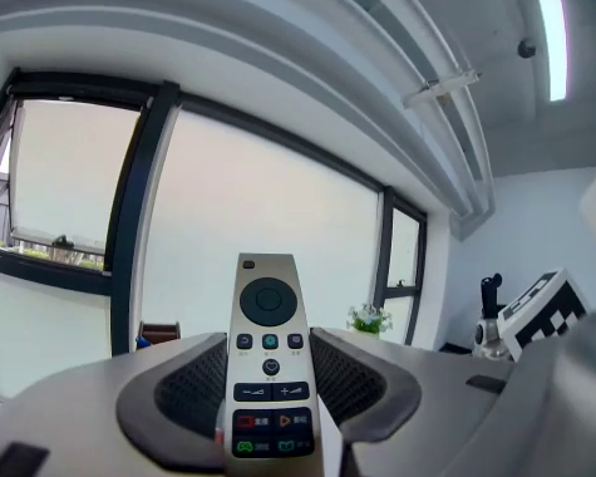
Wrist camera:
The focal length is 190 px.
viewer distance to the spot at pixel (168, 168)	26 inches
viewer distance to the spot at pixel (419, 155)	54 inches
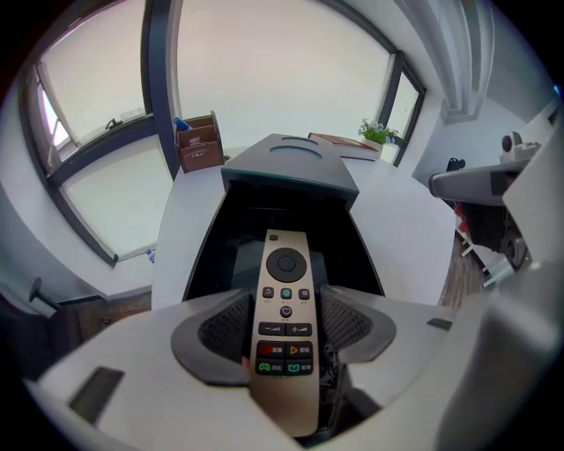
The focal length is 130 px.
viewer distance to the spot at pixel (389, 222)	8 inches
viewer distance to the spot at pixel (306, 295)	3 inches
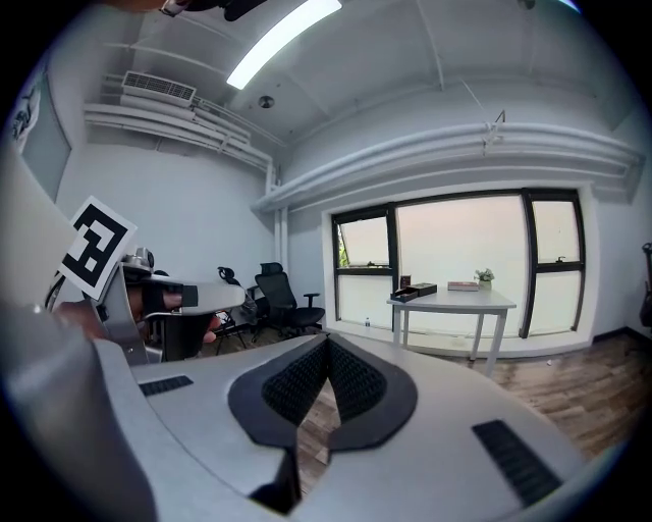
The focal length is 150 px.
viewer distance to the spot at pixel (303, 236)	93 inches
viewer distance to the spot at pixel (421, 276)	67 inches
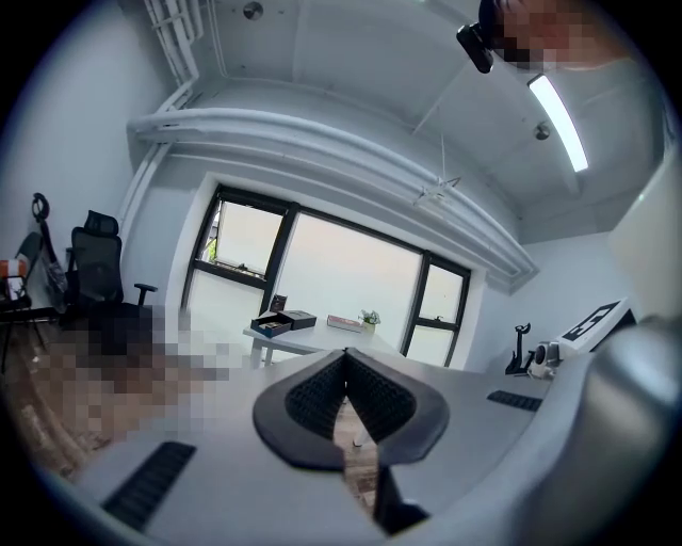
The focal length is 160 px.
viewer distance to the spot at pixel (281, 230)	59 inches
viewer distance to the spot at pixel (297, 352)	28 inches
